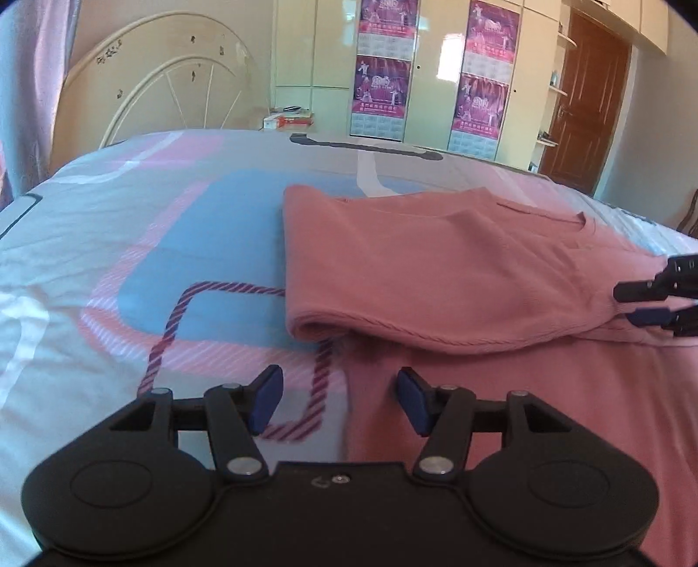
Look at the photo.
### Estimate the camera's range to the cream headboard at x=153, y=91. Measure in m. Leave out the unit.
0.749

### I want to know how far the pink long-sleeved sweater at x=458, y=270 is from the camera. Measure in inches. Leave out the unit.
8.0

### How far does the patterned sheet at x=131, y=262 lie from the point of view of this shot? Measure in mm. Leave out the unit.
215

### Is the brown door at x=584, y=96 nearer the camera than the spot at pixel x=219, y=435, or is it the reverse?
spot at pixel x=219, y=435

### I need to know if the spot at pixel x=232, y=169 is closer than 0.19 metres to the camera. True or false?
False

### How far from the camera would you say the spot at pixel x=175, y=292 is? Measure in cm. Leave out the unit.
19.8

